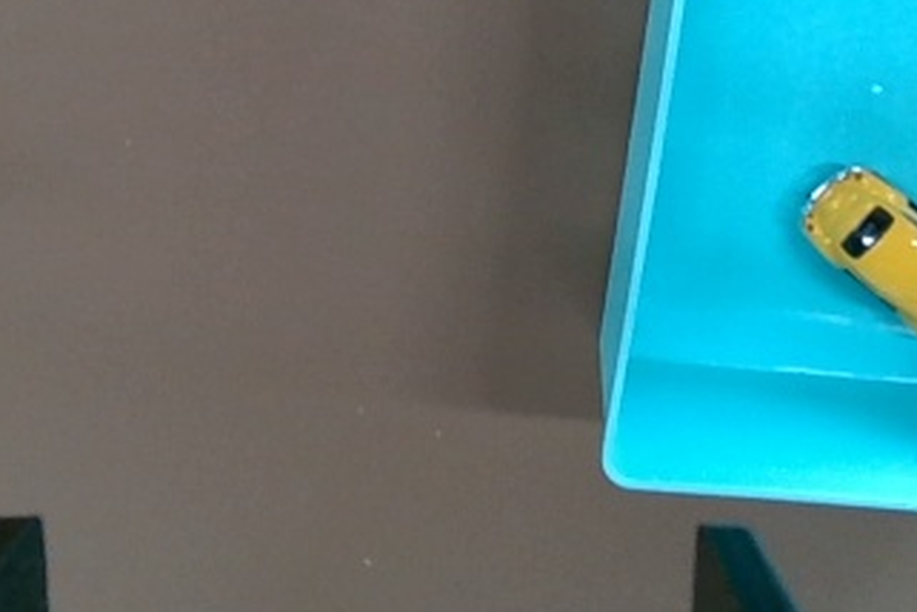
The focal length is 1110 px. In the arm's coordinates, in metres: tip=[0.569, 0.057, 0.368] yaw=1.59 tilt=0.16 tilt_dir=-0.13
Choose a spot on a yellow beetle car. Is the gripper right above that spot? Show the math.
Yellow beetle car: pixel (861, 221)
Spot straight below the gripper: (439, 62)
Gap right in the picture ≈ 0.193 m
Gap up in the picture ≈ -0.071 m
Picture right, in the arm's axes = (cos(yaw), sin(yaw)) = (cos(1.59), sin(1.59)) = (-0.019, 1.000)
Picture up, in the arm's axes = (-sin(yaw), cos(yaw)) = (-1.000, -0.019)
Move = gap right × picture right + gap up × picture up = 0.193 × (-0.019, 1.000) + (-0.071) × (-1.000, -0.019) = (0.067, 0.194) m
Target = tip + move = (0.569, 0.057) + (0.067, 0.194) = (0.636, 0.251) m
Distance to move = √(0.067² + 0.194²) = 0.205 m
Lined up (within 0.02 m)? 0.205 ≥ 0.02, so no
